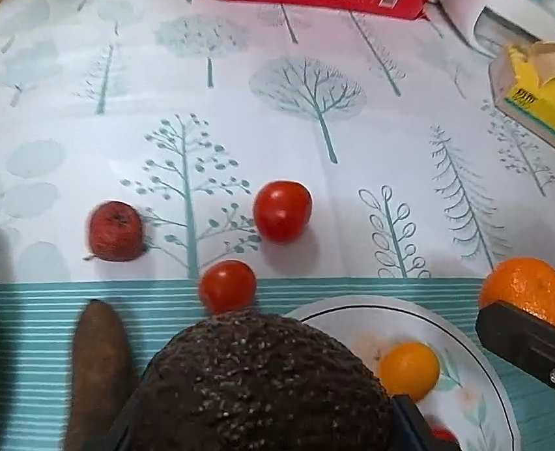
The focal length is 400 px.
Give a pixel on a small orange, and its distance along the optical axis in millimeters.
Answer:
[410,371], 176 millimeters

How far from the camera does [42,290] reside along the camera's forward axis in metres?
0.184

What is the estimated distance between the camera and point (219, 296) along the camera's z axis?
18.3cm

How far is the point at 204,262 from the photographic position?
0.212 metres

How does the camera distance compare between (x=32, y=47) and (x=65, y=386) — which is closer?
(x=65, y=386)

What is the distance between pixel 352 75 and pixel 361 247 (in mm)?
180

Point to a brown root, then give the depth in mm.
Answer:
(98, 371), 145 mm

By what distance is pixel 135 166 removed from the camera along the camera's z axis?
0.778 ft

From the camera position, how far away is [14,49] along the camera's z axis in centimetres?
28.8

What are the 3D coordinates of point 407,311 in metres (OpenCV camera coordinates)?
(0.076, 0.048, 0.222)

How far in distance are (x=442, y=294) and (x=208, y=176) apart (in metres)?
0.162

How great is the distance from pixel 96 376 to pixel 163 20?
1.064ft

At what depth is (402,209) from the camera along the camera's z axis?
0.263 m

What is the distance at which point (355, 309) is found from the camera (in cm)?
21.6

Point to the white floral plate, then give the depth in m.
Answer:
(495, 397), 0.204 m

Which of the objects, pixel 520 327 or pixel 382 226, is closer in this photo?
pixel 520 327

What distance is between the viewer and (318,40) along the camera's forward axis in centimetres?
36.2

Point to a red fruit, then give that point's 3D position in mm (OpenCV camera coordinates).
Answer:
(116, 231), at (-78, 1, 185)

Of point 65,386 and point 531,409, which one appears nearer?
point 65,386

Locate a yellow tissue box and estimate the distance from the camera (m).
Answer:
(551,97), 0.341 m

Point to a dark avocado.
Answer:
[260,431]

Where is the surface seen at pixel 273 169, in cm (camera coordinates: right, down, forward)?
(-0.3, -3.6, 25.7)

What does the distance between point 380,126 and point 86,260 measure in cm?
23.3
